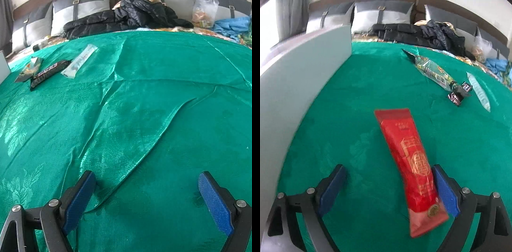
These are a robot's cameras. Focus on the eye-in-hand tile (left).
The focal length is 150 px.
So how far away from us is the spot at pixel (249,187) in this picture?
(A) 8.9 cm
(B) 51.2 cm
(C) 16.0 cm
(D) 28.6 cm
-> (A) 8.9 cm
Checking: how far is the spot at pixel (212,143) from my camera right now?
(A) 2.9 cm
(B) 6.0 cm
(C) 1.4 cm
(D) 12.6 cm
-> (D) 12.6 cm
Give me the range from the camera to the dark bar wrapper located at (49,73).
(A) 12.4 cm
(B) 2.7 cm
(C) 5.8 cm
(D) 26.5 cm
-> (D) 26.5 cm
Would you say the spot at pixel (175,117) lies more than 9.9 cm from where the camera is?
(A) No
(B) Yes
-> (B) Yes
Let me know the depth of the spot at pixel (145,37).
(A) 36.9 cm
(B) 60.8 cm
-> (A) 36.9 cm
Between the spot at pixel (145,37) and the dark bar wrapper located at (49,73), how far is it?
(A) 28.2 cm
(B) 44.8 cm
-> (A) 28.2 cm
